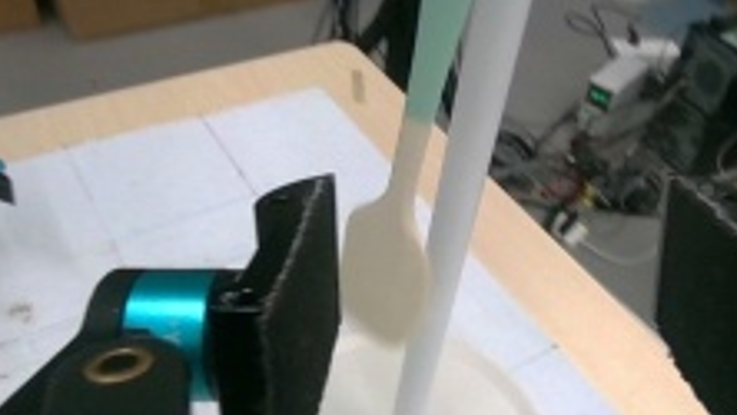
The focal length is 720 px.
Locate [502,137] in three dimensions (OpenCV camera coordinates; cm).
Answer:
(34.5, -17.7, 181.7)

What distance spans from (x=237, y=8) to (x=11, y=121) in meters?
1.61

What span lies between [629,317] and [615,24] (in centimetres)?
195.1

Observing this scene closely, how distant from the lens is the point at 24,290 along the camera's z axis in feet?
1.84

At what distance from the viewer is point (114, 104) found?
75.6 cm

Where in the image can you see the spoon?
[386, 270]

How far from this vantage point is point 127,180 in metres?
0.66

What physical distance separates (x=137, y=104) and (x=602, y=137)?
1337 millimetres

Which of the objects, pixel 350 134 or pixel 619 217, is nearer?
pixel 350 134

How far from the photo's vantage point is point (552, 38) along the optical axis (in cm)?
220.3

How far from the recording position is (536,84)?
2.01 meters

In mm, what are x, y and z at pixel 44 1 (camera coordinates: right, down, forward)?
(-933, -598, 2162)

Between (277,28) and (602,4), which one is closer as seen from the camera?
(277,28)

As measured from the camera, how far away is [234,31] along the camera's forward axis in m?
2.17

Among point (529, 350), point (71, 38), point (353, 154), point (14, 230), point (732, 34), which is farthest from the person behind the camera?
point (71, 38)

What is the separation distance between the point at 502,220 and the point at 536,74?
148.4cm

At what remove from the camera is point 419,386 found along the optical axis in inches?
15.36

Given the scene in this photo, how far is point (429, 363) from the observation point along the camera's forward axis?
374 mm
